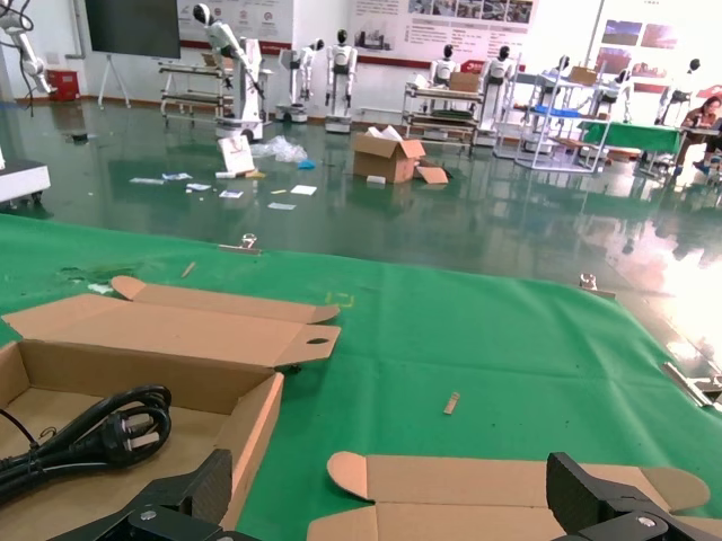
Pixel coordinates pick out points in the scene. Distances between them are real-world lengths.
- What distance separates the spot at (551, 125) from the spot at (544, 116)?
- 0.7 feet
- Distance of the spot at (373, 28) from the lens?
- 18.0 feet
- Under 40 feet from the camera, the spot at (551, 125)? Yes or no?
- Yes
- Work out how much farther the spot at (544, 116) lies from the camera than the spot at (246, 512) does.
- 16.3 feet
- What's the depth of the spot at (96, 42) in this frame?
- 17.9 feet
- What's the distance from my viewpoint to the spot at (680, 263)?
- 10.3 feet
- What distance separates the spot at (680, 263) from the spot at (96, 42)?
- 22.0 feet
